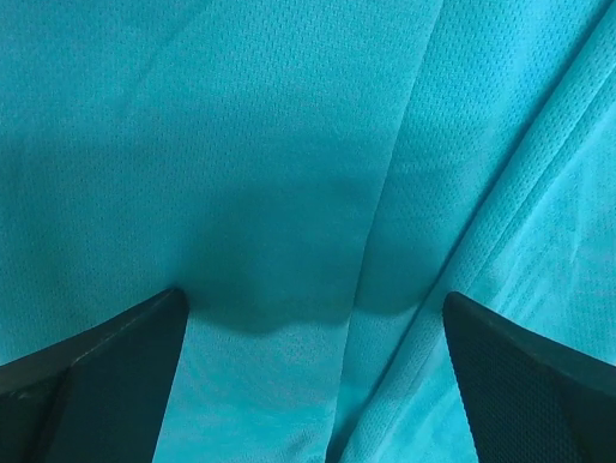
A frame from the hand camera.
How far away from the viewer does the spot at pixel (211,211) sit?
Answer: 13.1 centimetres
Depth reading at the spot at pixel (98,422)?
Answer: 9.2 centimetres
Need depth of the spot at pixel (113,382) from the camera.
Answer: 9.8 centimetres
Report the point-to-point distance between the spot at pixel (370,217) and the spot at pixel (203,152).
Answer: 4.9 centimetres
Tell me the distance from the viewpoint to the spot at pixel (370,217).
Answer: 13.4 centimetres
